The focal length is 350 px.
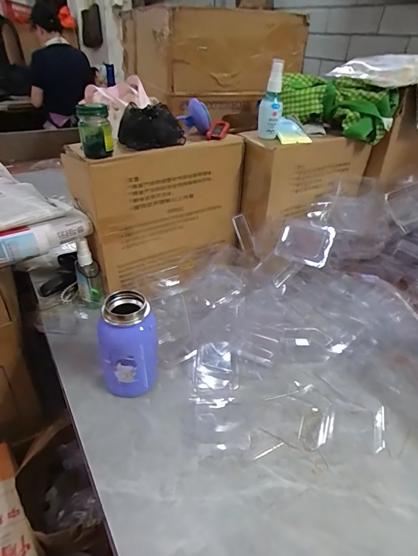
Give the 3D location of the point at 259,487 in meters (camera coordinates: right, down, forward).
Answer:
(0.057, 0.239, 0.401)

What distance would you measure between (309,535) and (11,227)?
0.546 metres

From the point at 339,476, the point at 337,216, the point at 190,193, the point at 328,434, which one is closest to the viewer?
the point at 339,476

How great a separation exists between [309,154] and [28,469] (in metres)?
0.789

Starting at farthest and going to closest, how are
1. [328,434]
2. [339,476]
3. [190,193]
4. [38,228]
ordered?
1. [190,193]
2. [38,228]
3. [328,434]
4. [339,476]

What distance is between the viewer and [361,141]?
711 mm

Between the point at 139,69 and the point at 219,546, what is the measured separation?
3.508ft

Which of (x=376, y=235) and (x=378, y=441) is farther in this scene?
(x=376, y=235)

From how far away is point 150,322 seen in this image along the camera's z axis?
44.3cm

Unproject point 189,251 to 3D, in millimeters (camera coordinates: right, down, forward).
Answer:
(-37, -51, 679)

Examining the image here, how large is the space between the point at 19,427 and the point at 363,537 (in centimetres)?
68.9

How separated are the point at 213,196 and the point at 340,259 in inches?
10.91

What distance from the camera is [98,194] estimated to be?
0.534m

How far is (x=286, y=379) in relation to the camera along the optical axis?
0.527 metres

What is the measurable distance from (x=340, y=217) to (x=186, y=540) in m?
0.577

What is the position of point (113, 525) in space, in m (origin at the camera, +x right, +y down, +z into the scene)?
(-0.098, 0.254, 0.363)

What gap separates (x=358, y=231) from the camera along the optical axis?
2.246 feet

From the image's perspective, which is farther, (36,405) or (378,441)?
(36,405)

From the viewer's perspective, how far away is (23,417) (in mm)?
747

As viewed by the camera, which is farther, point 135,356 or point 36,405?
point 36,405

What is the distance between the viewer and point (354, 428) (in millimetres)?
471

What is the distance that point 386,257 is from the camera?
0.700 meters

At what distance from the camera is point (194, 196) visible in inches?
24.64
